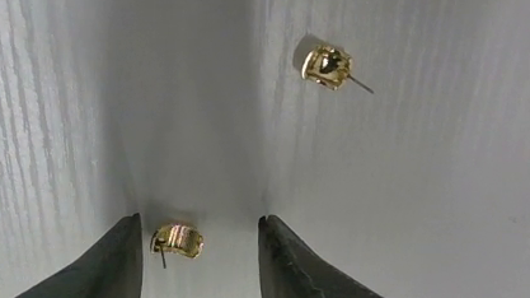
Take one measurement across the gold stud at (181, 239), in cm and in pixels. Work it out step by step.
Actual size: about 1.5 cm
Endpoints: (151, 249), (201, 234)
Size in the image = sqrt((201 - 151)^2 + (249 - 234)^2) = 52 px
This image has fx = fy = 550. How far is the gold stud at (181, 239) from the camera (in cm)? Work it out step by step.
Depth = focal length * actual size / size in the image = 550 * 1.5 / 52 = 15.9 cm
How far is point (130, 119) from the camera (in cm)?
14.0
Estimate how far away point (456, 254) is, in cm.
16.5
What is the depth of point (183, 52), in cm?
13.3
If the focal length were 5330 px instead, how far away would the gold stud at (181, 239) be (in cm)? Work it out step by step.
Depth = focal length * actual size / size in the image = 5330 * 1.5 / 52 = 153.8 cm
